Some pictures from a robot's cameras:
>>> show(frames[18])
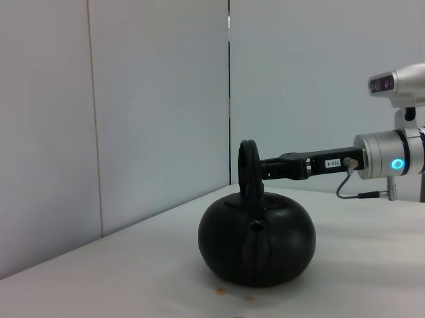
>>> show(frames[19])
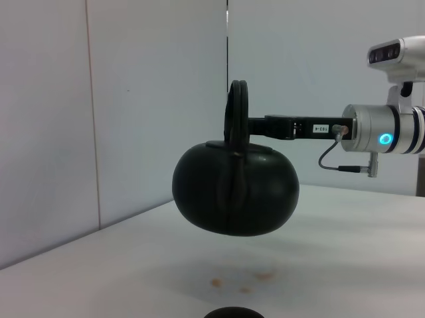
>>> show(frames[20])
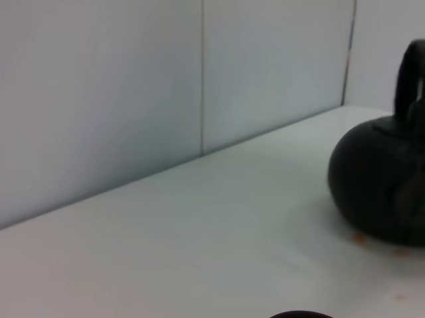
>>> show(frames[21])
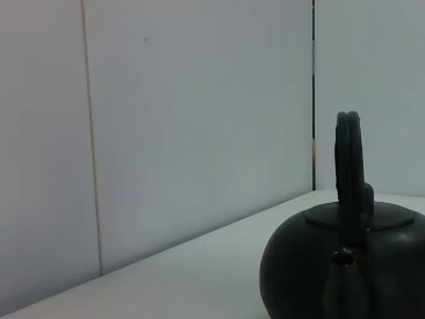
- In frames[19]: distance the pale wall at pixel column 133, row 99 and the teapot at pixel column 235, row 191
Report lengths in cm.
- 37.9 cm
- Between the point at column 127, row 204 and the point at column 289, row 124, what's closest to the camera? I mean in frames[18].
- The point at column 127, row 204
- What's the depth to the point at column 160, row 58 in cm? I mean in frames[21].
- 70.1 cm
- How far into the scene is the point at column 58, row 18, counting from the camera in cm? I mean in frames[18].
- 53.2 cm
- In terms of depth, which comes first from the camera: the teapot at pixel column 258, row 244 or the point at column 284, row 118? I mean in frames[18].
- The teapot at pixel column 258, row 244
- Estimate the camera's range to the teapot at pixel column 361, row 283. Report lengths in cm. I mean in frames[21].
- 41.3 cm
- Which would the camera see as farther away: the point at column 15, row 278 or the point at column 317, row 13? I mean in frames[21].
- The point at column 317, row 13
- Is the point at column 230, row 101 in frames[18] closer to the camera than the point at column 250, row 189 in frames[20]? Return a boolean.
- False
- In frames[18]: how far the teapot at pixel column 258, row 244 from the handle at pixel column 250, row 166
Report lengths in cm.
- 7.8 cm
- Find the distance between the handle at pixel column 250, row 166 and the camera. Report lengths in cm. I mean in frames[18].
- 41.1 cm
